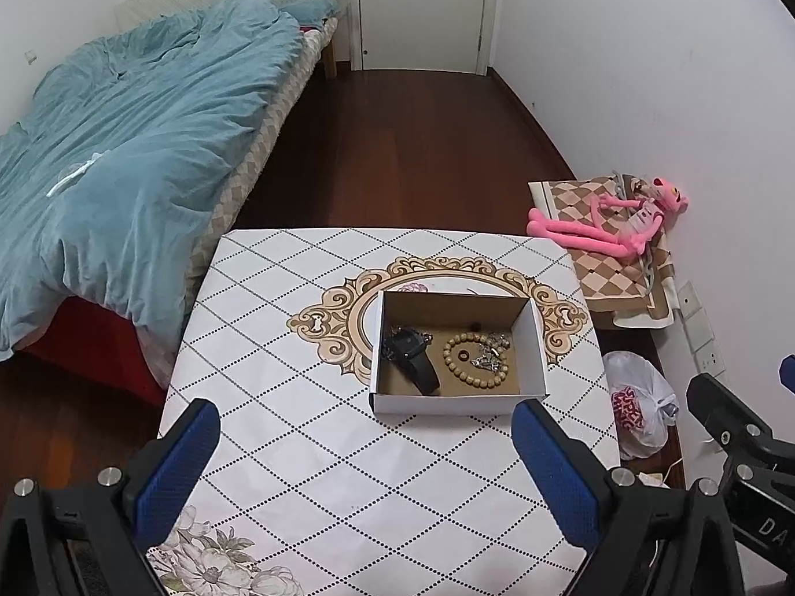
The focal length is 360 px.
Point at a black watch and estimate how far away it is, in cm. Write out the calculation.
Position in the image: (413, 359)
Edges: (392, 330), (437, 376)
Span in the image = sqrt((437 - 392)^2 + (376 - 330)^2) = 64 px
Physical span: about 7.1 cm
Depth = focal length * physical span / span in the image = 360 * 7.1 / 64 = 39.9 cm
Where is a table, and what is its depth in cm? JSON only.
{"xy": [303, 483], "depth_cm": 34.0}
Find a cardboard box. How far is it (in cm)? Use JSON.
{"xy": [456, 405], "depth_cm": 34.1}
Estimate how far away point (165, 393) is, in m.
0.557
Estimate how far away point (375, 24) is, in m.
1.791
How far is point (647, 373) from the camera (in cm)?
67.2
